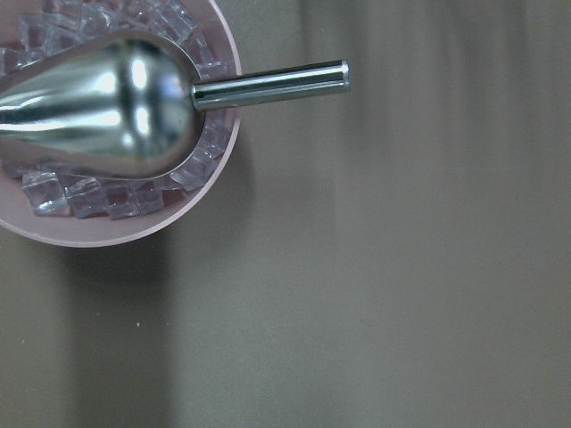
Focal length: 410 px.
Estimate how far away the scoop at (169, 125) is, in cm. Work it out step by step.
Actual size ~ 8.0 cm
Opposite edges: (163, 173), (179, 48)
Size in the image = sqrt((179 - 163)**2 + (173 - 48)**2) = 126 px
Depth = focal length * actual size / size in the image = 410 * 8.0 / 126 = 26.0 cm
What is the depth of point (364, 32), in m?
0.362
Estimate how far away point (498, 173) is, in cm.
37.6
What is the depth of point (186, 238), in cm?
36.0
